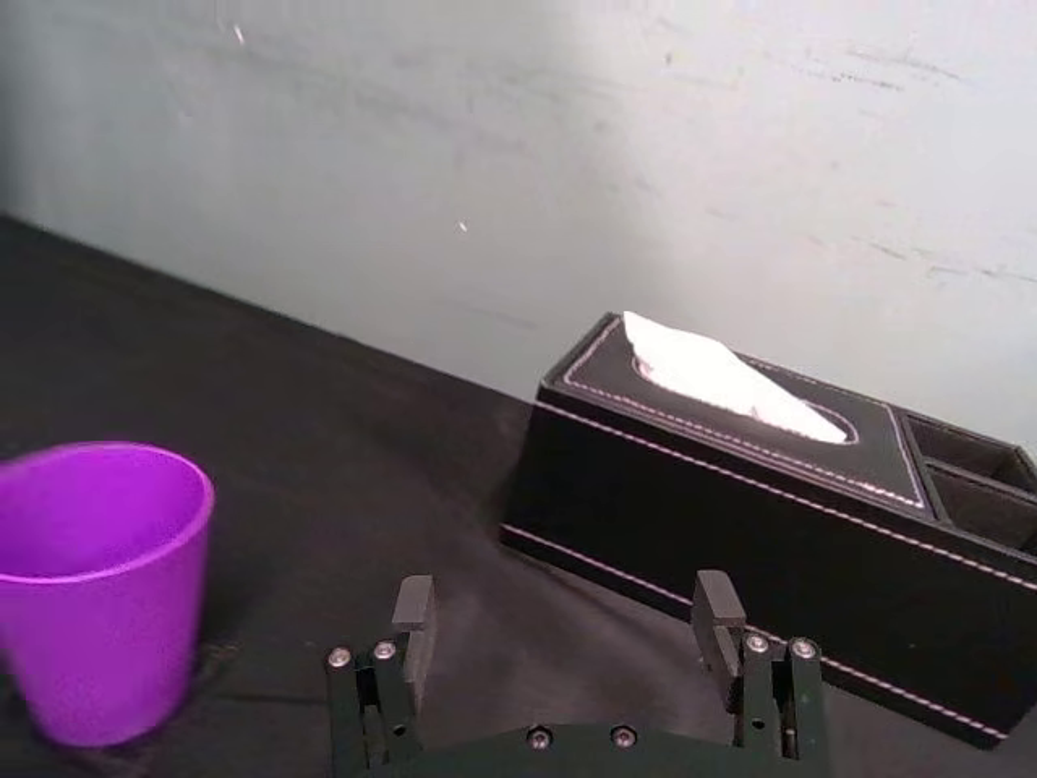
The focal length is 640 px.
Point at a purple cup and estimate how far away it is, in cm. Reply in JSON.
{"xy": [102, 585], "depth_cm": 16.4}
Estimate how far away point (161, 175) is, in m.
0.841
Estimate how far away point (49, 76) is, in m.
0.848
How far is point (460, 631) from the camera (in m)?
0.275
